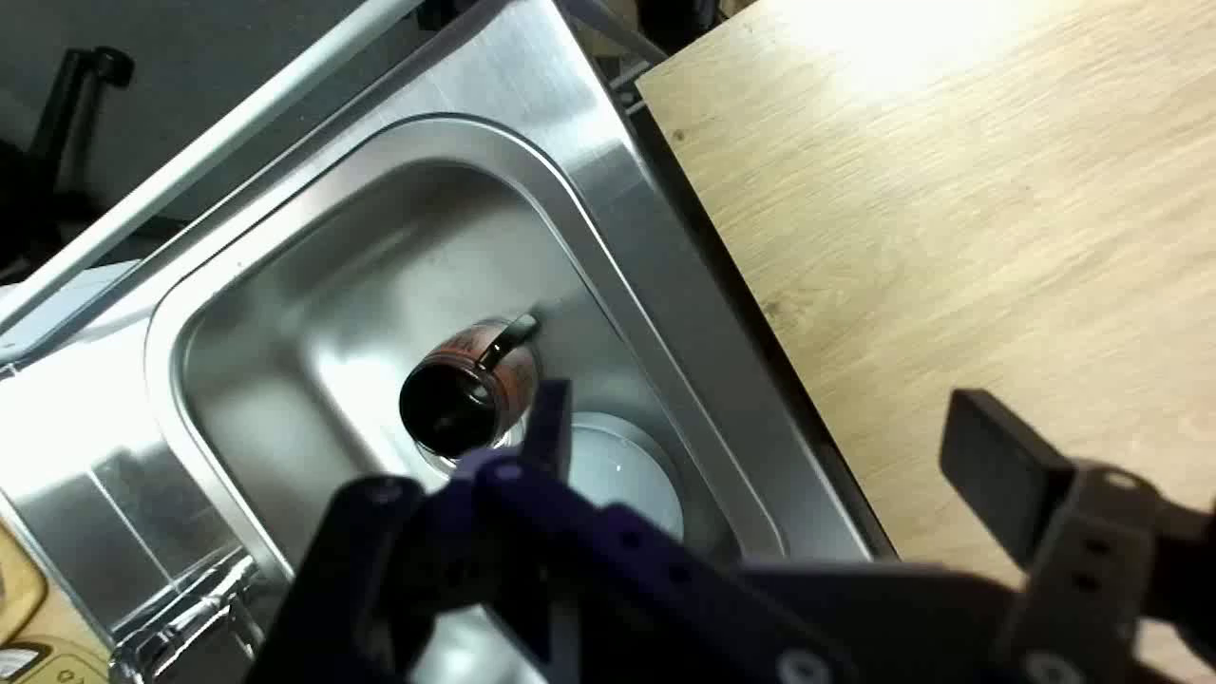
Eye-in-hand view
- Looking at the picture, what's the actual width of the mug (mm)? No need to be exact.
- 120 mm.
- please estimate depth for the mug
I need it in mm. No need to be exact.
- 549 mm.
